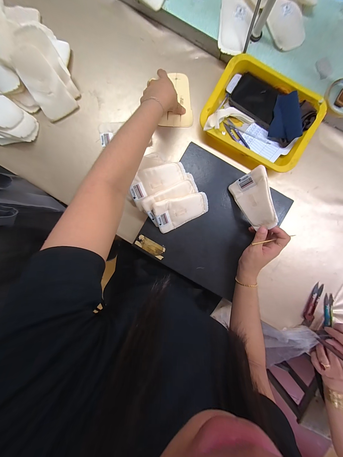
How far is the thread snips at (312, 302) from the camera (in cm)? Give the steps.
Endpoints: (318, 282), (305, 326)
Actual span ≈ 12.3 cm
Span in the image = √((318 - 305)² + (326 - 282)²) = 46 px
Focal length ≈ 160 px
Distance from the camera = focal length × actual span / span in the image = 160 × 12.3 / 46 = 42.8 cm
